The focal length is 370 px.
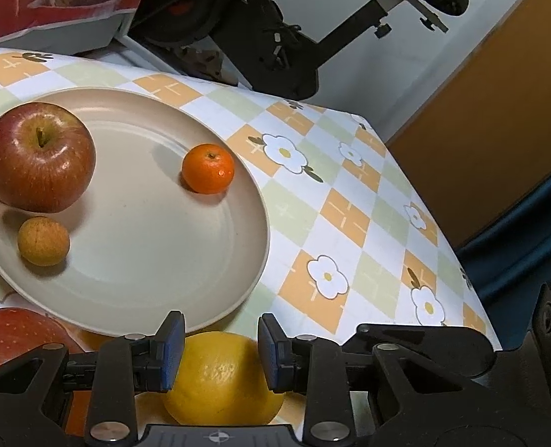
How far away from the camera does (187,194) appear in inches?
10.52

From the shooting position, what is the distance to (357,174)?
446mm

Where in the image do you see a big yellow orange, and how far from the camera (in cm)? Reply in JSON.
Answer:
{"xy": [223, 383], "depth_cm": 14.7}

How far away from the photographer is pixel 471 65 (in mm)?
663

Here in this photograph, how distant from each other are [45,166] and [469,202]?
872mm

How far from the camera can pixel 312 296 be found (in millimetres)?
283

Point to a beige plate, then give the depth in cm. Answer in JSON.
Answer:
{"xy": [178, 276], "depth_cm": 22.4}

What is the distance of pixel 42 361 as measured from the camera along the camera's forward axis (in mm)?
76

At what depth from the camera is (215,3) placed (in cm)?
104.5

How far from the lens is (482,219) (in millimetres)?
814

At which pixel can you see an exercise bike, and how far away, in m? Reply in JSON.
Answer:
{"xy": [277, 21], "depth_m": 0.925}

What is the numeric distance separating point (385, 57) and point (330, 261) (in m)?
1.17

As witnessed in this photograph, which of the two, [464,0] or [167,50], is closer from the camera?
[464,0]

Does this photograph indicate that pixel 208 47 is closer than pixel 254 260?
No

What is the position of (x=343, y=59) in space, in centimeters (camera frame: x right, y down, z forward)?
(27.0, -60.9, 129.3)

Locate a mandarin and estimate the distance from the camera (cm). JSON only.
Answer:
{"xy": [209, 168], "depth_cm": 25.9}

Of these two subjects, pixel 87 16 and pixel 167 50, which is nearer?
pixel 87 16

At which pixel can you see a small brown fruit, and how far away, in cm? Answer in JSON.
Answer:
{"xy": [44, 242], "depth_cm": 16.3}

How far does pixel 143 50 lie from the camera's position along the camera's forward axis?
114.3 cm

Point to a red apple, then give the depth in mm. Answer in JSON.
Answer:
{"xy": [38, 158], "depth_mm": 156}

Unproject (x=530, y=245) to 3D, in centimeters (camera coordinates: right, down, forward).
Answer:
(60.4, 4.5, 72.7)

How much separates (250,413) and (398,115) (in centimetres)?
134.6

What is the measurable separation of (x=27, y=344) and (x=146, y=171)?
0.17 meters
